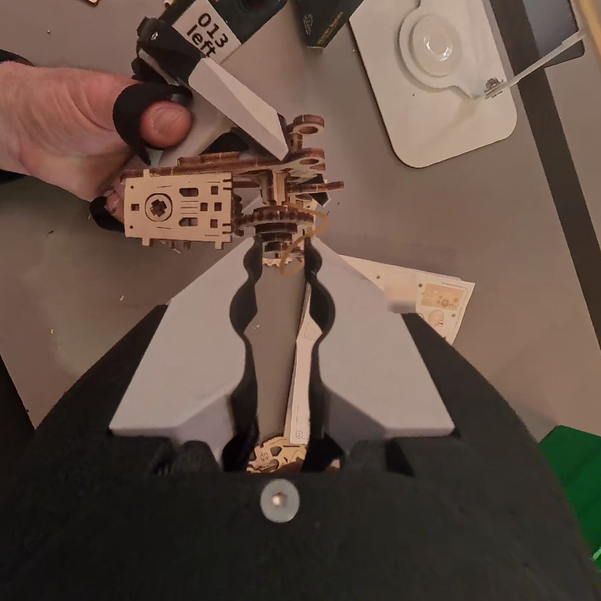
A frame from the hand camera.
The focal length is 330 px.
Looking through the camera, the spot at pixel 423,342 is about 9 centimetres away.
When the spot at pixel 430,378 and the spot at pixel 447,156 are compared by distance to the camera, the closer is the spot at pixel 430,378.
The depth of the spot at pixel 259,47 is 29 centimetres.
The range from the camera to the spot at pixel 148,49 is 16 centimetres.
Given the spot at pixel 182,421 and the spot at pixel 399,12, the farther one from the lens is the spot at pixel 399,12.
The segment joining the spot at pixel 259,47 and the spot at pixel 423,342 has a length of 33 centimetres.
